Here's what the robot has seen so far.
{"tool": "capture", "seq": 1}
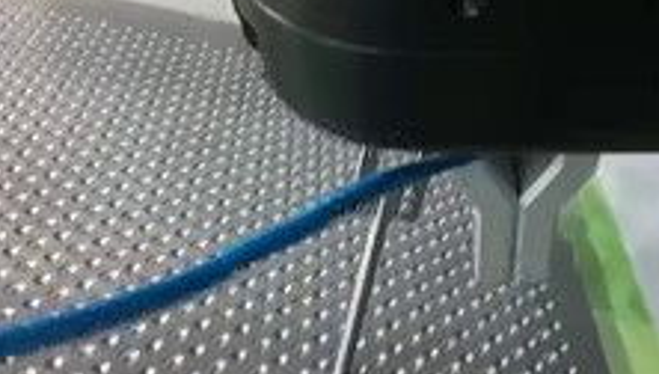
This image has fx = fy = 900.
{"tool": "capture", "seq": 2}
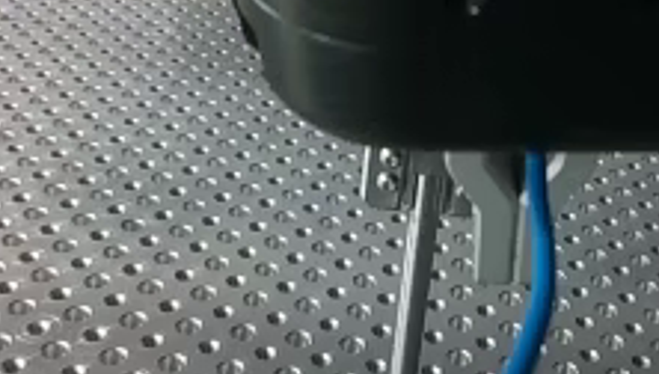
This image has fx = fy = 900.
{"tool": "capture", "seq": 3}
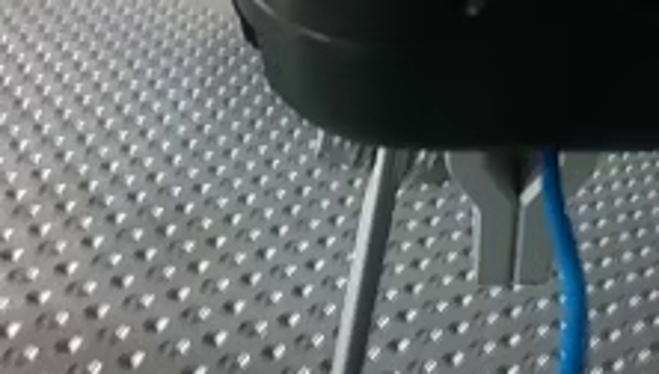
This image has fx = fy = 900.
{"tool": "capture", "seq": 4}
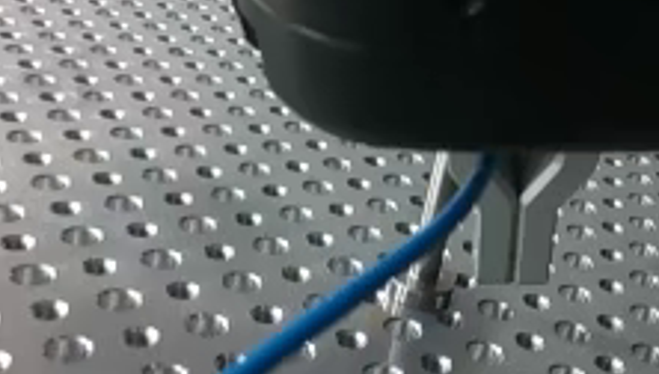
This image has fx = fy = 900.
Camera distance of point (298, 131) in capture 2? 47.5 centimetres.
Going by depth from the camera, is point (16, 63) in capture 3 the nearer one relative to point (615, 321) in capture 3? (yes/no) No.
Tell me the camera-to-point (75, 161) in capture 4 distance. 26.0 centimetres.
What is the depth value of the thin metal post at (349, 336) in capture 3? 23.1 centimetres.
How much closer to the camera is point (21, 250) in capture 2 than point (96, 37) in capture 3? 17.4 centimetres.
